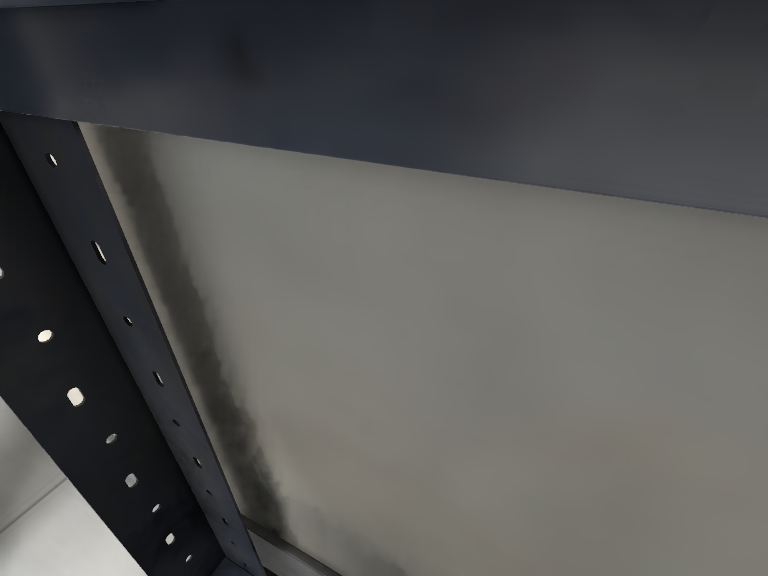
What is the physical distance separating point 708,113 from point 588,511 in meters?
0.173

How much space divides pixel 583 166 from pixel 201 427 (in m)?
0.263

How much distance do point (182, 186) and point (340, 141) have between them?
12.6 cm

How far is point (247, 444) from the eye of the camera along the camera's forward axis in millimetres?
313

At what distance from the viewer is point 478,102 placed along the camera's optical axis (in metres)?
0.078

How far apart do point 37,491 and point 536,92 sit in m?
0.744

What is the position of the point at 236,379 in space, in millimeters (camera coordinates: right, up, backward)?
(-100, -62, -265)

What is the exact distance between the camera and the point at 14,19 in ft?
0.422

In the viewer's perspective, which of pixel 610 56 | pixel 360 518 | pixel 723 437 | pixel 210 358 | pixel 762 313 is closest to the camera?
pixel 610 56

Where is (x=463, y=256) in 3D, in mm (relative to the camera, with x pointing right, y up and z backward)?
(28, 11, -137)

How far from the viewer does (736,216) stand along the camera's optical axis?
97mm

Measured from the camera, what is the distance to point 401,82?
0.271ft

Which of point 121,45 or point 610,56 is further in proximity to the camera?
point 121,45

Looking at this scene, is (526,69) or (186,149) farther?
(186,149)

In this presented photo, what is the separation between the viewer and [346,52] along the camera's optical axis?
0.085m

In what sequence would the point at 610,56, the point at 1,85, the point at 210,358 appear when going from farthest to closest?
1. the point at 210,358
2. the point at 1,85
3. the point at 610,56

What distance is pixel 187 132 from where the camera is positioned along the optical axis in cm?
11.9

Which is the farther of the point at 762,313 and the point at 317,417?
the point at 317,417

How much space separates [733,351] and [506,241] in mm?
71

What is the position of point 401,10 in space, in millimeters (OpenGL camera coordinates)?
(3, 54, -76)

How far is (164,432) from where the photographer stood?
0.294 m

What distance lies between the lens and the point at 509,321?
14.2cm

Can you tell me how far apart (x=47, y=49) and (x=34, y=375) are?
16.9 cm
